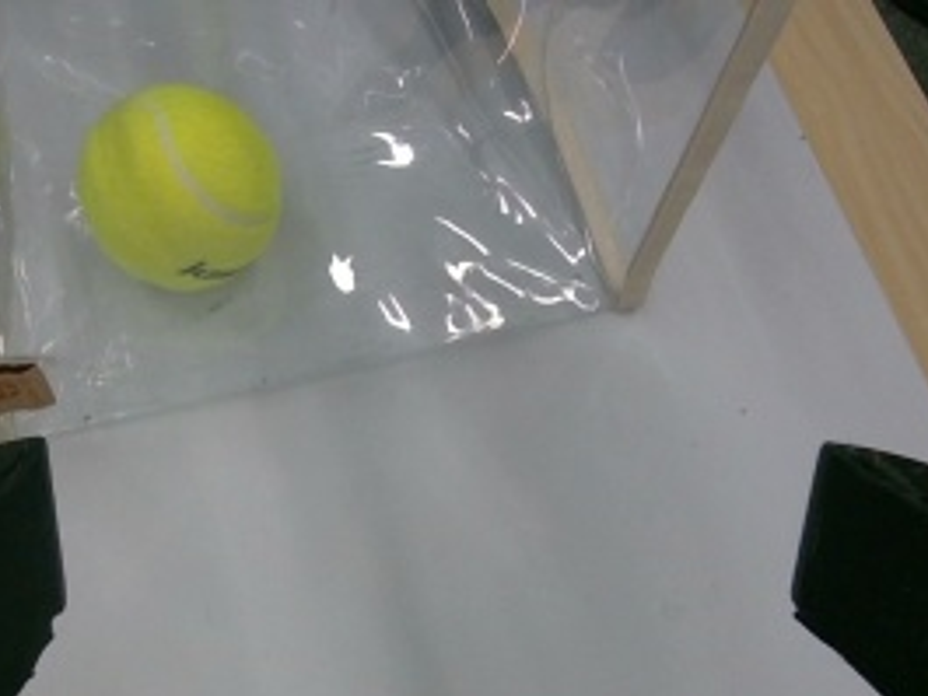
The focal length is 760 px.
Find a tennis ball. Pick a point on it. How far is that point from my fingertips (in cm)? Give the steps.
Where the fingertips would meet: pixel (423, 463), depth ≈ 11.2 cm
Tennis ball: pixel (180, 169), depth ≈ 23.2 cm
Ahead = object depth - fingertip depth = 23.2 - 11.2 = 12.0 cm
Right of the fingertips ≈ -6.5 cm
Down from the fingertips ≈ -8.3 cm
Straight-line distance = sqrt(ahead^2 + right^2 + down^2) = sqrt(12.0^2 + (-6.5)^2 + (-8.3)^2) = 16.0 cm
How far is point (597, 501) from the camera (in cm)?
28.0
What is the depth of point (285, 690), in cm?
24.9
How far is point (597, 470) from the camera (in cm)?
28.4
